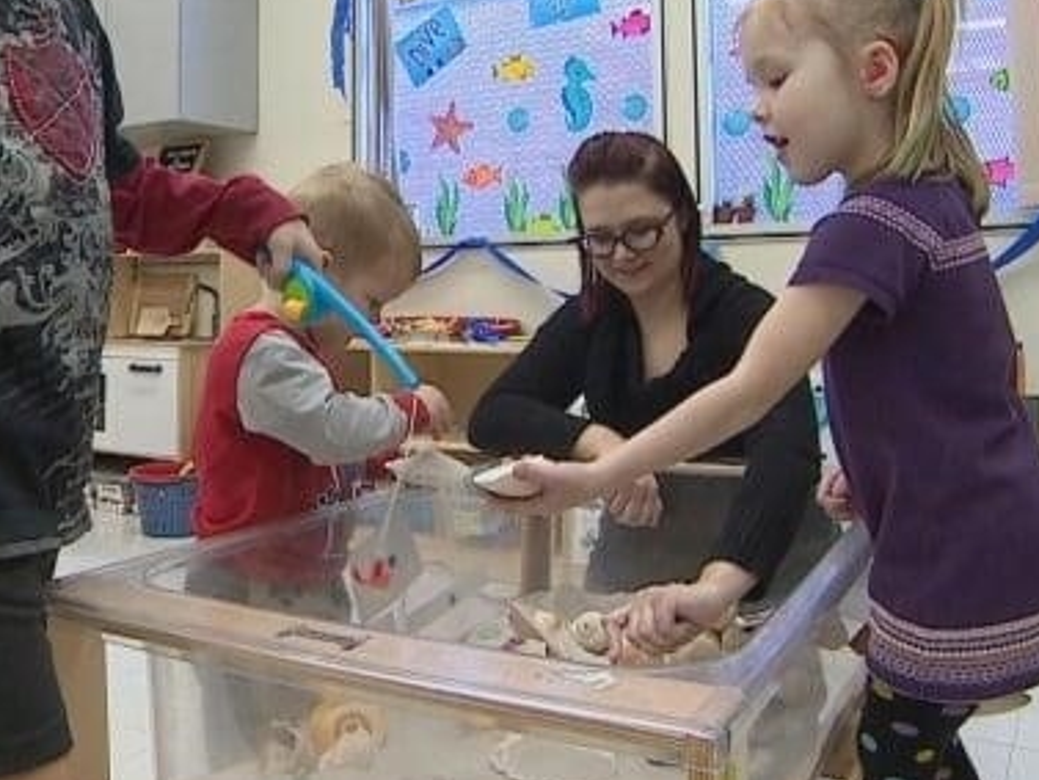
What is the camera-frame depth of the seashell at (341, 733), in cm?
81.3
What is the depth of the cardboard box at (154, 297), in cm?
371.1
